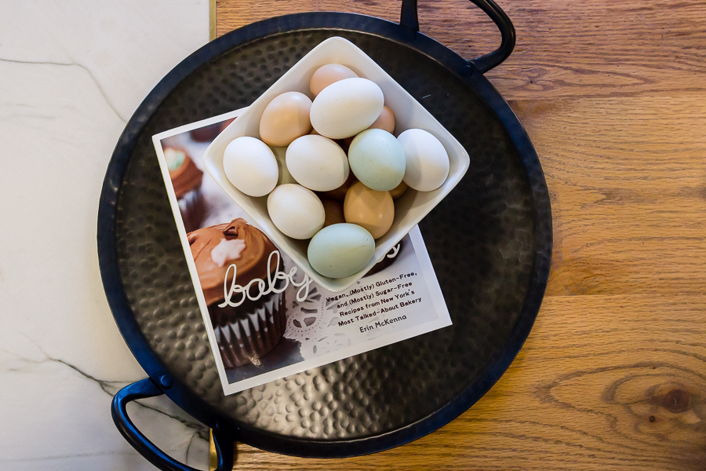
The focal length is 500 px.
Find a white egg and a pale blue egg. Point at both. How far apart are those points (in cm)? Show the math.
White egg: pixel (347, 107), depth ≈ 36.6 cm
Pale blue egg: pixel (340, 250), depth ≈ 36.8 cm
Difference across the image ≈ 10.4 cm
Depth difference = 36.8 - 36.6 = 0.2 cm
Distance = √(difference across the image² + depth difference²) = √(10.4² + 0.2²) = 10.4 cm
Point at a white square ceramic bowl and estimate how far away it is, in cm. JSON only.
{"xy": [404, 122], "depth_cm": 40.8}
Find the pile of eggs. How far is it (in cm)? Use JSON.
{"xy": [334, 167], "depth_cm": 38.0}
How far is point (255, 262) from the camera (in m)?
0.504
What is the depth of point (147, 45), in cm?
57.5
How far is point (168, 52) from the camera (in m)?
0.575
